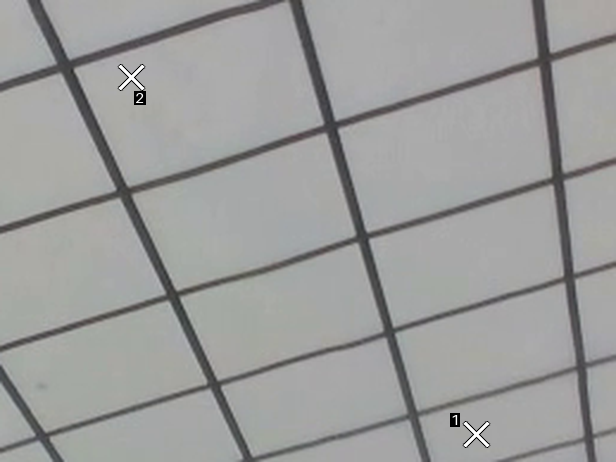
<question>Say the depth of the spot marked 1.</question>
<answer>422 millimeters.</answer>
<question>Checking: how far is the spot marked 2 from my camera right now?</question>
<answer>292 millimeters.</answer>
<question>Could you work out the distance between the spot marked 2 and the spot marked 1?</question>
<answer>179 millimeters.</answer>
